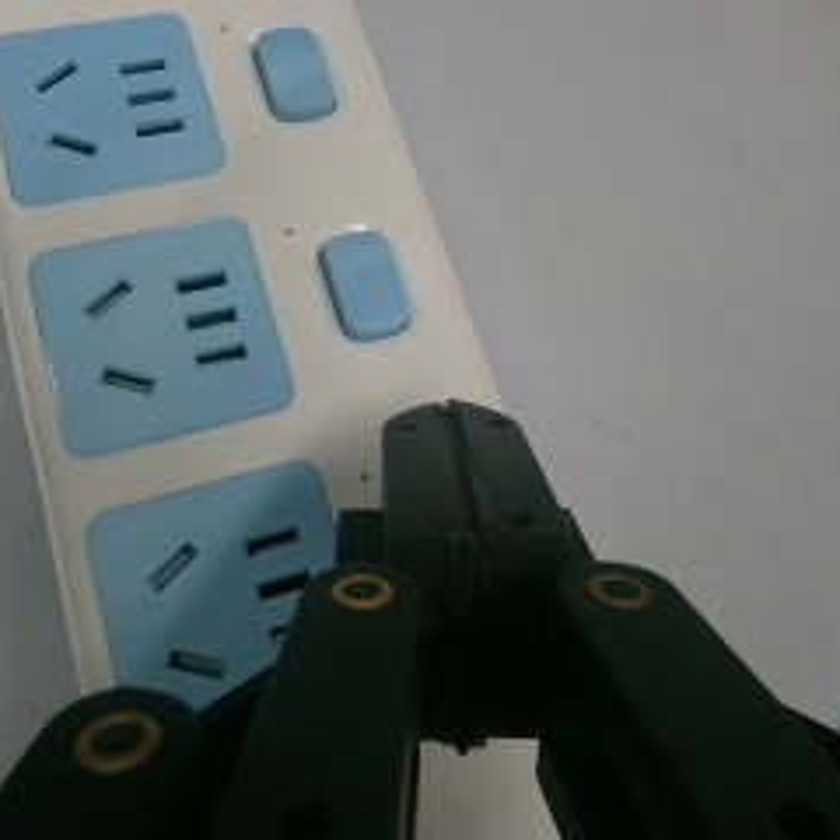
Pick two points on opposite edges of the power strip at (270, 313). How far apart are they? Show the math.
Physical span ≈ 7.1 cm
Edges: (14, 367), (449, 276)
Span in pixels = sqrt((449 - 14)^2 + (367 - 276)^2) = 444 px
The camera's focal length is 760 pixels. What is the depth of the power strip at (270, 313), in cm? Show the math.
Depth = focal length * physical span / span in pixels = 760 * 7.1 / 444 = 12.2 cm
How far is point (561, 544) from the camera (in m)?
0.078
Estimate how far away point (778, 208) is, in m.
0.178
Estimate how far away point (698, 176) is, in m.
0.177
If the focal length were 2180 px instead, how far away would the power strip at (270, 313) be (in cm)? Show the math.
Depth = focal length * physical span / span in pixels = 2180 * 7.1 / 444 = 34.9 cm
